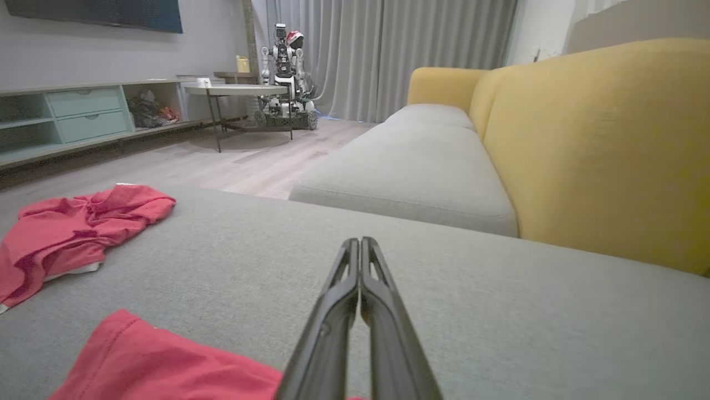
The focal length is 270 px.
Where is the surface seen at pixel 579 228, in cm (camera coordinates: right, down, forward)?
(40.9, 1.0, 49.1)

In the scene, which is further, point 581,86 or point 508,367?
point 581,86

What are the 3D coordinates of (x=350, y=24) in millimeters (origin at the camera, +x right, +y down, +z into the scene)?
(-54, -2430, 3318)

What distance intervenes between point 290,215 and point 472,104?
2.288m

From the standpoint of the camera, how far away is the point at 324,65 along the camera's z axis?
3.637 meters

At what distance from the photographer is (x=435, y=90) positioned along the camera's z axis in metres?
2.576

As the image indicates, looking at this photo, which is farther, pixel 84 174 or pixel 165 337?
pixel 84 174

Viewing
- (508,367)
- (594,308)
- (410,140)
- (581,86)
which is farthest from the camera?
(410,140)

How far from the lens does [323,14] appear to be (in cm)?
336.9

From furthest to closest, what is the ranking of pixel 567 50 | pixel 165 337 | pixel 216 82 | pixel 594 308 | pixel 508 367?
pixel 216 82, pixel 567 50, pixel 594 308, pixel 508 367, pixel 165 337

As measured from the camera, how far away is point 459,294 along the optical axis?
0.935ft

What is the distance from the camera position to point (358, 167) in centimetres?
73.3

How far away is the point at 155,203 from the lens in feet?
1.363

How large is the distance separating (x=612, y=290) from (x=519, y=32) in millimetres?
3060

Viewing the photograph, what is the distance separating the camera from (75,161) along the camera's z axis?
6.118ft

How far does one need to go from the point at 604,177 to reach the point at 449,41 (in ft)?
11.106

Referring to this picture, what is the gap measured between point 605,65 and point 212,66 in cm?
341.4

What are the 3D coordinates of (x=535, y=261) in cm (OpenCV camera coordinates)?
(23.3, 5.0, 35.1)

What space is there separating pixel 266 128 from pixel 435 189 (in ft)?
8.133

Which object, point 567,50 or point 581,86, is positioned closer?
point 581,86

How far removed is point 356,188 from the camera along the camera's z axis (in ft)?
2.159

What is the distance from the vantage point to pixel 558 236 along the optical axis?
1.695 ft

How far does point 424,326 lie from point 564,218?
42.6 centimetres
